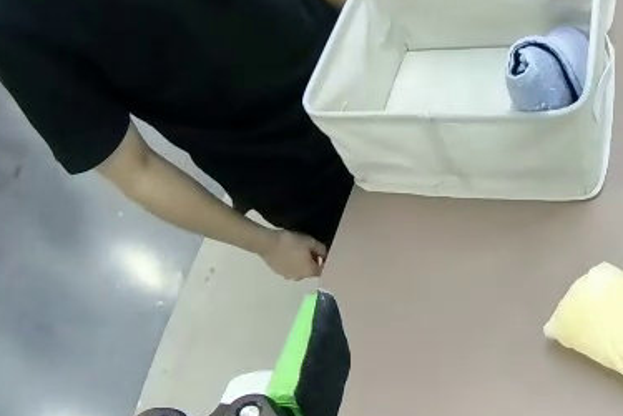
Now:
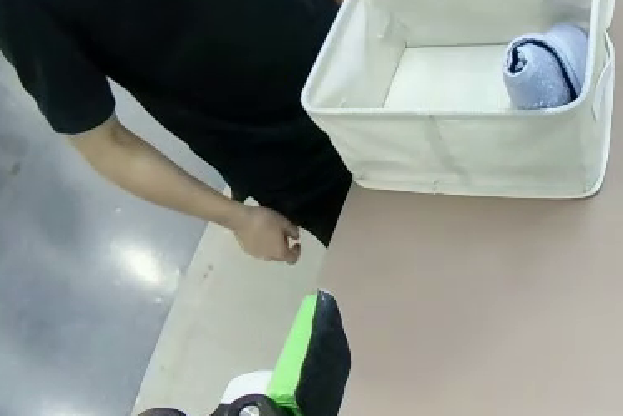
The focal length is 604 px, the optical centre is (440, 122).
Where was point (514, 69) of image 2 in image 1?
[516, 71]
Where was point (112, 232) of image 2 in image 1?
[113, 235]
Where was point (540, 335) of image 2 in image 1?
[542, 336]
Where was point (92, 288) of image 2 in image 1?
[93, 291]
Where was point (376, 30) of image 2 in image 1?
[377, 34]
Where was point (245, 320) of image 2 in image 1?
[246, 323]
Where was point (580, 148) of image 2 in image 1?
[581, 151]
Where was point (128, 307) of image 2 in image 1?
[130, 309]
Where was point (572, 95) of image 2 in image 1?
[573, 97]
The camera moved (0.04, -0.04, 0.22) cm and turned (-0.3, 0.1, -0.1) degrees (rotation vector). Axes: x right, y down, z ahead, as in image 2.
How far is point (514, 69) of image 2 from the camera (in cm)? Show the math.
In image 1: (516, 71)
Lens distortion: small
With the camera's turn undone = (516, 71) rotated by (0.3, -0.1, 0.1) degrees = (515, 68)
Shift in x = 515 - 514 = 1 px, too small to triangulate
Depth: about 48.1 cm
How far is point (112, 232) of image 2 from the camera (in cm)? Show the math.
In image 1: (113, 235)
Lens distortion: too large to triangulate
Depth: about 201.4 cm
